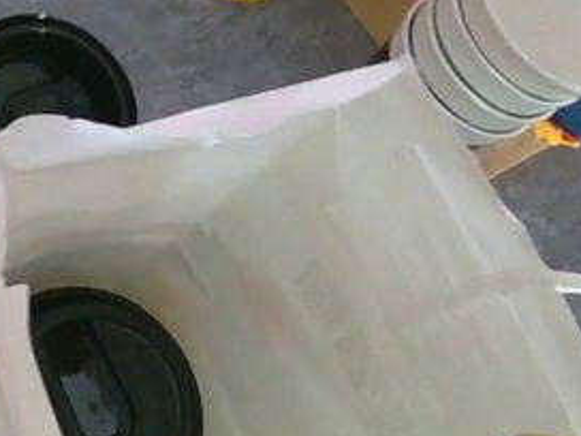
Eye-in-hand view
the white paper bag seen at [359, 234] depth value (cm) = 23.0
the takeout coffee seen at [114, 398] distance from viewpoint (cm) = 29.4
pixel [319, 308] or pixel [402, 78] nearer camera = pixel [402, 78]
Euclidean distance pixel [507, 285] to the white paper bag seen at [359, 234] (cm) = 4.1
